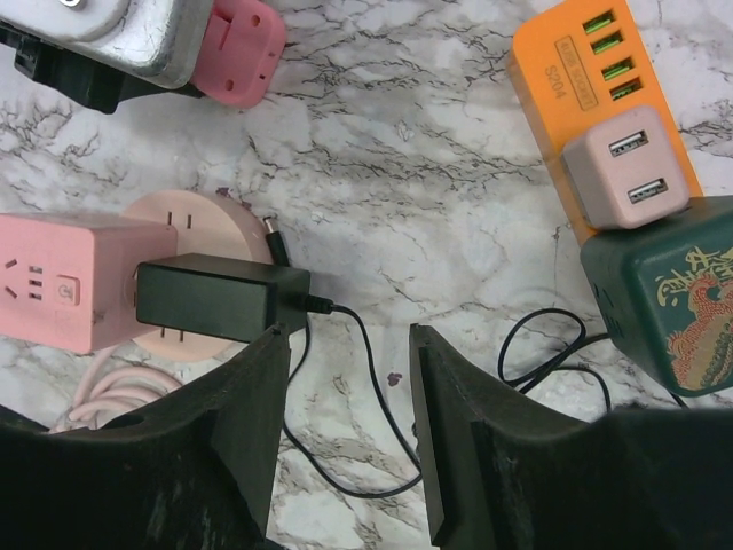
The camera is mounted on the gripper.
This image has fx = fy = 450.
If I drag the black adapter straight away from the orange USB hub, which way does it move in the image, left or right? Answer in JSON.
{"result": "left"}
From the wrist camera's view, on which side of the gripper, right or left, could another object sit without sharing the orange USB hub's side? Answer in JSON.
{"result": "left"}
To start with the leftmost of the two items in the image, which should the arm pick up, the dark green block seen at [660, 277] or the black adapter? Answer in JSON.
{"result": "the black adapter"}
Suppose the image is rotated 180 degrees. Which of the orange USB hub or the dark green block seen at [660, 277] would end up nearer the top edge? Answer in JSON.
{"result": "the dark green block"}
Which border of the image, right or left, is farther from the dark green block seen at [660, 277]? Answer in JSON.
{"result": "left"}
